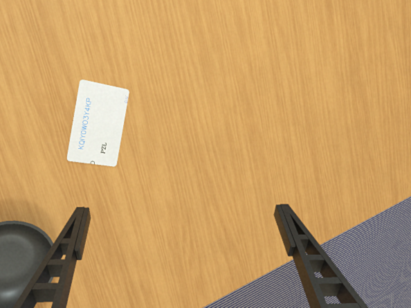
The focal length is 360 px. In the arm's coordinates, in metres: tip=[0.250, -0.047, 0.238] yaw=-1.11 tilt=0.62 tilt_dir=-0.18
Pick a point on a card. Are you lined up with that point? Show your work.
Card: at (97, 124)
Going straight down, the gripper lands at: (69, 139)
Error right in the image ≈ 0.030 m
Error up in the image ≈ 0.015 m
Image right, in the arm's axes = (cos(yaw), sin(yaw)) = (cos(-1.11), sin(-1.11)) = (0.445, -0.896)
Image up, in the arm's axes = (-sin(yaw), cos(yaw)) = (0.896, 0.445)
Move = error right × image right + error up × image up = 0.030 × (0.445, -0.896) + 0.015 × (0.896, 0.445) = (0.027, -0.020) m
Goal = tip + move = (0.250, -0.047) + (0.027, -0.020) = (0.277, -0.067) m
Length of the move = √(0.027² + (-0.020)²) = 0.034 m
Lined up (within 0.02 m)? 0.034 ≥ 0.02, so no
